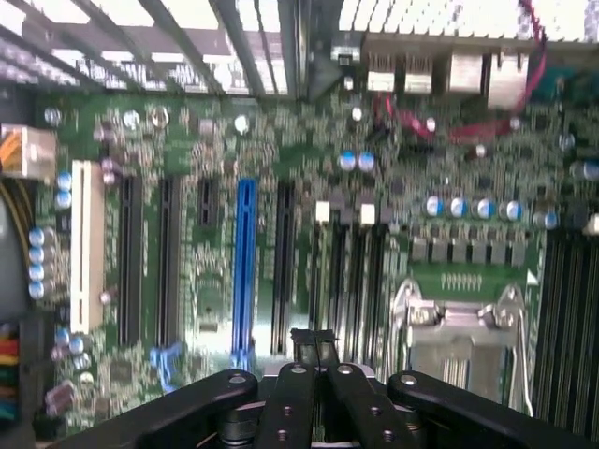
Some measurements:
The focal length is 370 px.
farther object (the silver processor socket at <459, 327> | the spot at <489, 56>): The silver processor socket at <459, 327>.
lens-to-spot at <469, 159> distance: 19.2cm.
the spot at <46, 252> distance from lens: 19.2cm.
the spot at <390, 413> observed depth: 8.2cm.
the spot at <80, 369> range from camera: 20.1cm.
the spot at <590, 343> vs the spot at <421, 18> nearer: The spot at <421, 18>.
